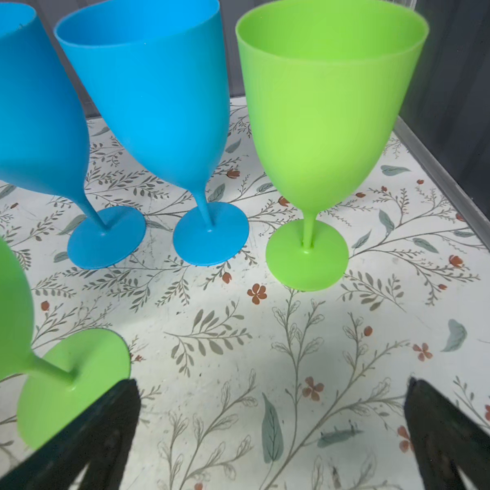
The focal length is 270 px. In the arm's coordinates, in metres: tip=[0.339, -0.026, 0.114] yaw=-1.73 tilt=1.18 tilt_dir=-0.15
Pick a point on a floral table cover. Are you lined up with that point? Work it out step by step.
Floral table cover: pixel (272, 373)
Where the gripper would land if lowered straight down: (274, 438)
Error right in the picture ≈ -0.001 m
Error up in the picture ≈ 0.036 m
Picture right, in the arm's axes = (cos(yaw), sin(yaw)) = (cos(-1.73), sin(-1.73)) = (-0.159, -0.987)
Picture up, in the arm's axes = (-sin(yaw), cos(yaw)) = (0.987, -0.159)
Move = error right * picture right + error up * picture up = -0.001 * (-0.159, -0.987) + 0.036 * (0.987, -0.159) = (0.036, -0.005) m
New position = tip + move = (0.339, -0.026) + (0.036, -0.005) = (0.375, -0.031) m
Length of the move = sqrt(0.036^2 + (-0.005)^2) = 0.036 m
Lined up (within 0.02 m)? 0.036 >= 0.02, so no
